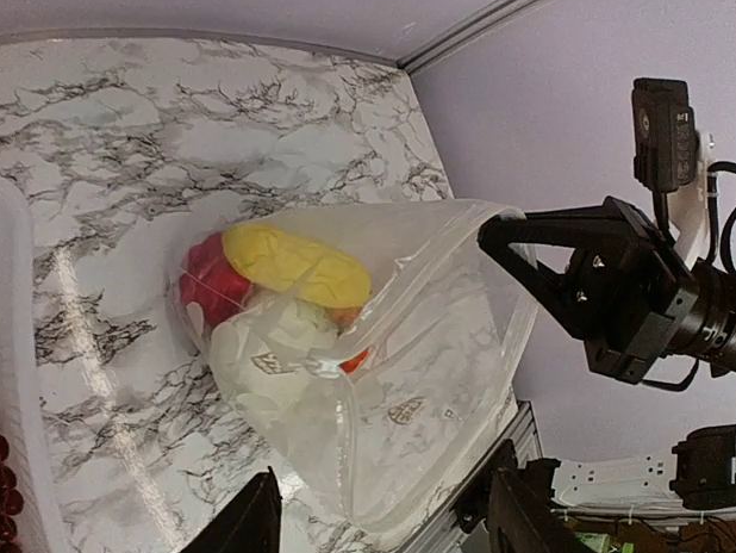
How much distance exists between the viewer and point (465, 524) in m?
0.538

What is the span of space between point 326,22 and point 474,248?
1.564 feet

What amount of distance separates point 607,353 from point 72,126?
456 millimetres

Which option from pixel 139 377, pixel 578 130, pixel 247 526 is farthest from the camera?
pixel 578 130

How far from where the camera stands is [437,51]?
67.2cm

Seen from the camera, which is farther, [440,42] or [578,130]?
[440,42]

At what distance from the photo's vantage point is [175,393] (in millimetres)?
324

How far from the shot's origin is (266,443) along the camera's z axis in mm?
373

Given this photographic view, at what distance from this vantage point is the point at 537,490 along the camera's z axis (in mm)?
498

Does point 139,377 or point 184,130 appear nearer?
point 139,377

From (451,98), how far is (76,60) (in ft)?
2.026

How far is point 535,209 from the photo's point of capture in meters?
0.650

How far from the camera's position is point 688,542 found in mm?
527

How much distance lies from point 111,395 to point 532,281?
0.331 metres

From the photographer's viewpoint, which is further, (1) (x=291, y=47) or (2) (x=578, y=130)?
(2) (x=578, y=130)

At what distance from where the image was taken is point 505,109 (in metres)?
0.638

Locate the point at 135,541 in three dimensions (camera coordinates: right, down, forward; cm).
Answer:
(-20.5, 22.9, 25.7)

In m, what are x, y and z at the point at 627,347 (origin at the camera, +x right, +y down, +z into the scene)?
(0.124, 0.034, 0.163)

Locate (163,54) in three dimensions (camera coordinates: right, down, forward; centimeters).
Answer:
(-23.5, -25.4, 37.2)

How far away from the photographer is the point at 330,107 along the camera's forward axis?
0.540 metres

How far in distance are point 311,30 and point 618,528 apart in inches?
43.45

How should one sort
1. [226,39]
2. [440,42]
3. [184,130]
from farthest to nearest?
[440,42], [226,39], [184,130]

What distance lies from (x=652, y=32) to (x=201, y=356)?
0.753m
